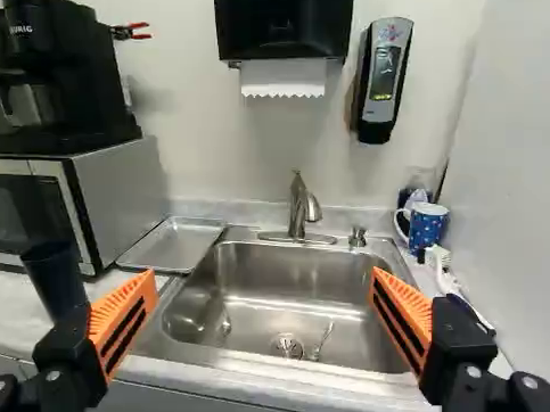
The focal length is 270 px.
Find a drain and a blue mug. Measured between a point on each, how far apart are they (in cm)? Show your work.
Drain: at (285, 345), depth ≈ 77.9 cm
Blue mug: at (428, 219), depth ≈ 73.4 cm
Difference across the image ≈ 52.9 cm
Depth difference = 77.9 - 73.4 = 4.5 cm
Distance = √(difference across the image² + depth difference²) = √(52.9² + 4.5²) = 53.1 cm
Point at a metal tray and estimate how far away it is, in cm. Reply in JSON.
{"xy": [173, 248], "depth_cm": 85.9}
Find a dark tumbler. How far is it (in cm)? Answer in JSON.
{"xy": [49, 262], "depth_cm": 50.7}
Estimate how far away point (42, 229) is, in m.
0.653
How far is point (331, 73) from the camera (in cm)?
79.4
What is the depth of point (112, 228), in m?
0.728
